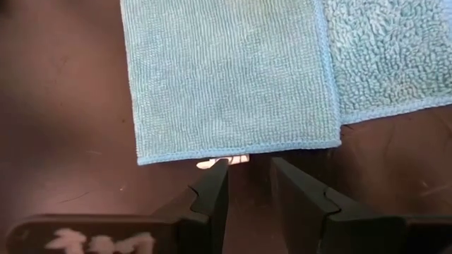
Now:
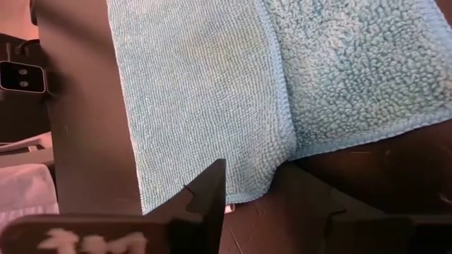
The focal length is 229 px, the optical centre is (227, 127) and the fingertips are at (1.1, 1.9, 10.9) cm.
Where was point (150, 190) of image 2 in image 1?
[151, 134]
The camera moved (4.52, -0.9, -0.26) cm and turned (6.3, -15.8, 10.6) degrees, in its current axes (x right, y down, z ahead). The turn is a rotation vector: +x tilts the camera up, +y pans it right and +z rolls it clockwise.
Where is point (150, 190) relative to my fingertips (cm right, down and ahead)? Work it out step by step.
Match in image 1: (151, 134)
Lens distortion: small
Corrected for the turn = (151, 134) rotated by (-6.3, 15.8, -10.6) degrees = (221, 166)
Disparity in x = 221 - 150 = 71 px
Pixels from centre = 221 - 227 = -6 px
Depth = (focal length · move right - pixels from centre · move ahead) / disparity = (229 · 4.52 - (-6) · (-0.26)) / 71 = (1035.08 - 1.56) / 71 = 1033.52 / 71 = 14.6 cm
Right of the camera = (x - centre x) · depth / focal length = (150 - 227) · 14.6 / 229 = -4.9 cm
Down from the camera = (y - centre y) · depth / focal length = (190 - 127) · 14.6 / 229 = 4.0 cm
From the fingertips = (right, down, depth) - fingertips = (-4.9, 4.0, 14.6) - (1.1, 1.9, 10.9) = (-6.0, 2.1, 3.7) cm
Would the fingertips close on that exact spot? no
